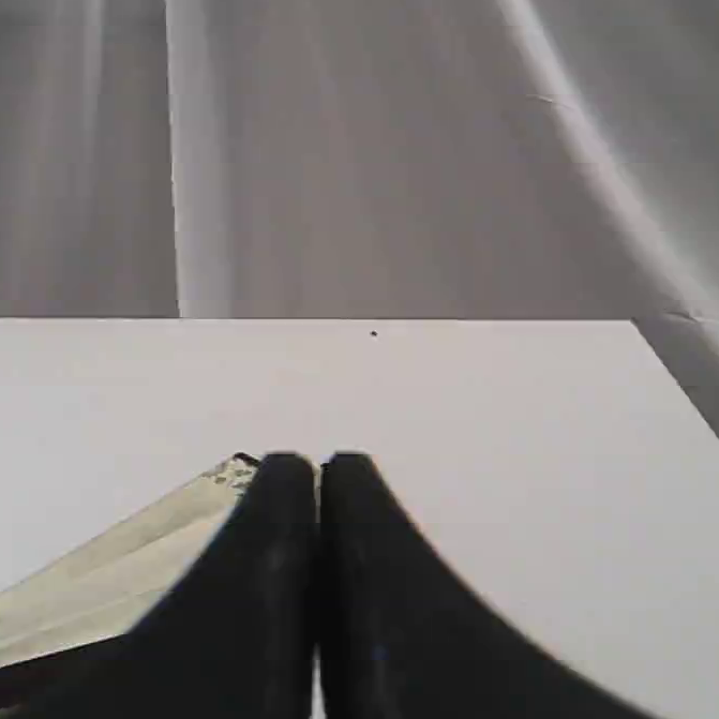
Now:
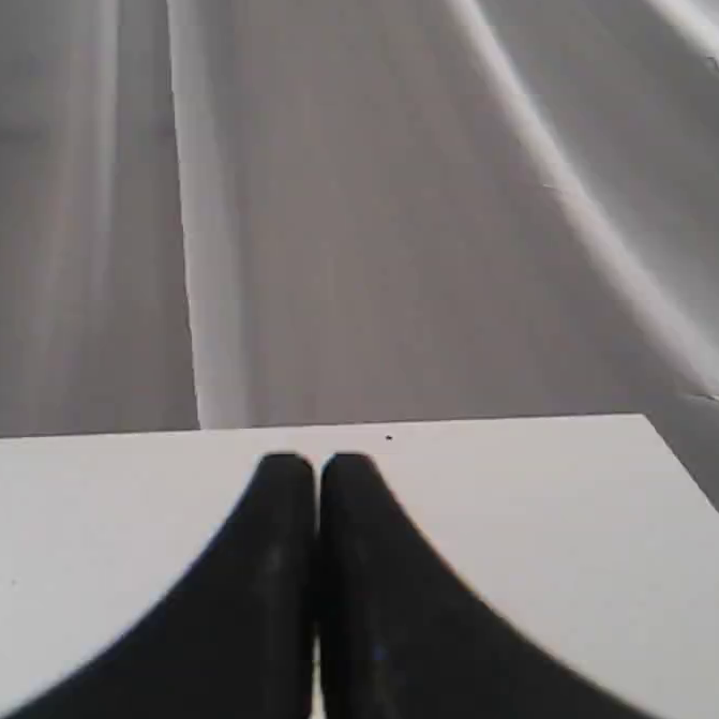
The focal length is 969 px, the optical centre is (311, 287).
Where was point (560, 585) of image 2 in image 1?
[539, 480]
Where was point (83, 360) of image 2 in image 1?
[65, 258]
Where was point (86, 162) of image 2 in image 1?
[73, 53]
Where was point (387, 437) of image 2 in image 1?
[371, 333]
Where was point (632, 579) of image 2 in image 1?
[611, 477]
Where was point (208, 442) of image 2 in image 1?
[191, 334]
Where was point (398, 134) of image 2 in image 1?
[395, 39]
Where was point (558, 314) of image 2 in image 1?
[547, 232]
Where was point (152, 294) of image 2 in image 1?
[138, 193]
